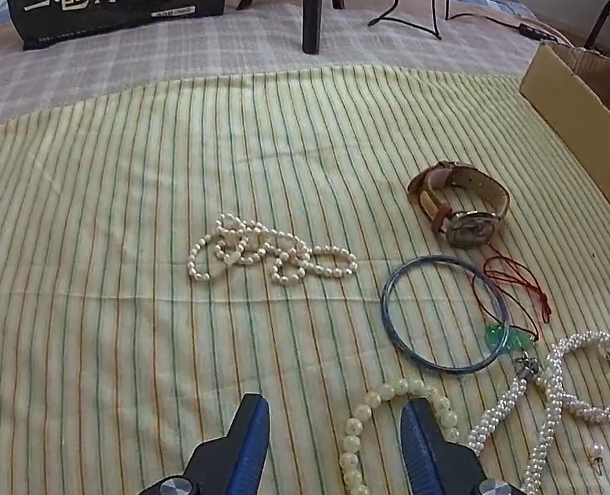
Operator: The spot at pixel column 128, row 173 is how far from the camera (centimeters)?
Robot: Estimated at 24.6 centimeters.
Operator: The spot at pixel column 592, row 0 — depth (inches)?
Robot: 60.5 inches, roughly.
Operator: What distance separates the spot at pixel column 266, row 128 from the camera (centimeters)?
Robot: Its depth is about 28.4 centimeters.
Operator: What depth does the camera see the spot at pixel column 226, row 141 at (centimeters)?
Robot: Roughly 27.2 centimeters.
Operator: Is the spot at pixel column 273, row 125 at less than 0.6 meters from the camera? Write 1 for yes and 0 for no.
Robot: 1
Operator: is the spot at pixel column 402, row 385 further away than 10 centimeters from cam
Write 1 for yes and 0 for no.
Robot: 1
